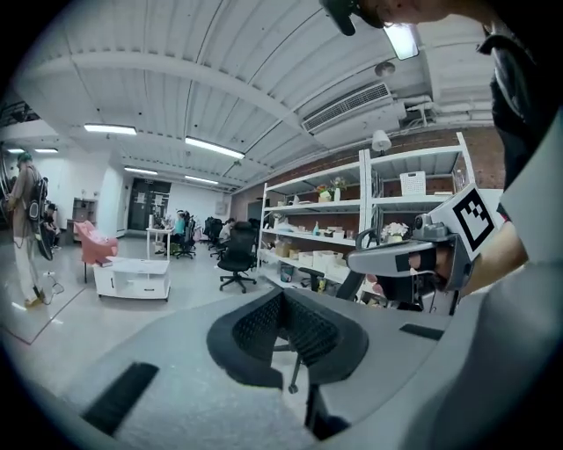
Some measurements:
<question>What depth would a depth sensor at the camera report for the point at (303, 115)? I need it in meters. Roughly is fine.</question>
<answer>roughly 1.8 m</answer>
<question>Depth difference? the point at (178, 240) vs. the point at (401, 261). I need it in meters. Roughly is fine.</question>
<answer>roughly 3.0 m</answer>
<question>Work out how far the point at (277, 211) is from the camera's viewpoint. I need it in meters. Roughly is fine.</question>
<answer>roughly 2.6 m</answer>
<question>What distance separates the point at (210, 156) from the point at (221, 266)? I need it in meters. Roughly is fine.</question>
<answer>roughly 3.2 m</answer>
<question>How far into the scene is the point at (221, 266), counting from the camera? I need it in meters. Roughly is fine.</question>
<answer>roughly 1.9 m</answer>
